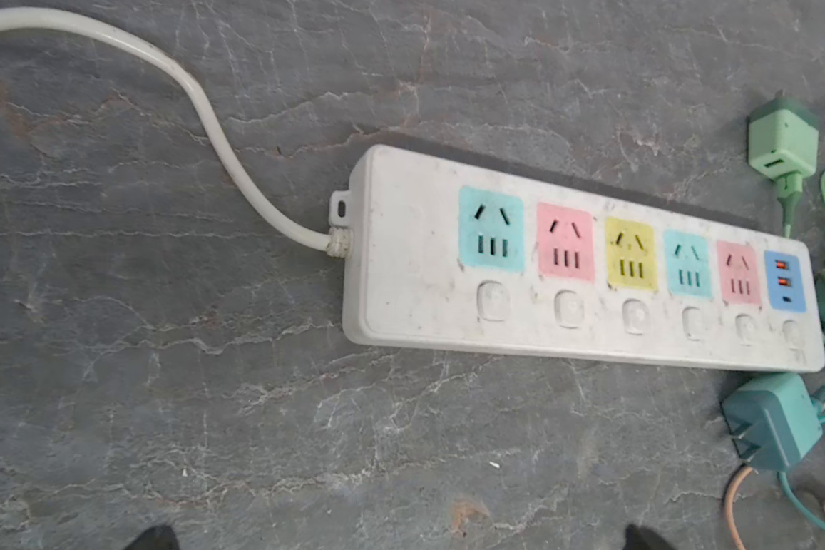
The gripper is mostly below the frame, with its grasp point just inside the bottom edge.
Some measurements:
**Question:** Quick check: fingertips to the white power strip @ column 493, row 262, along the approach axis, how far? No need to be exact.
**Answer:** In the pointing direction, the distance still to close between the jaws and the white power strip is 5 inches.

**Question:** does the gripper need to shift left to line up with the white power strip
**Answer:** no

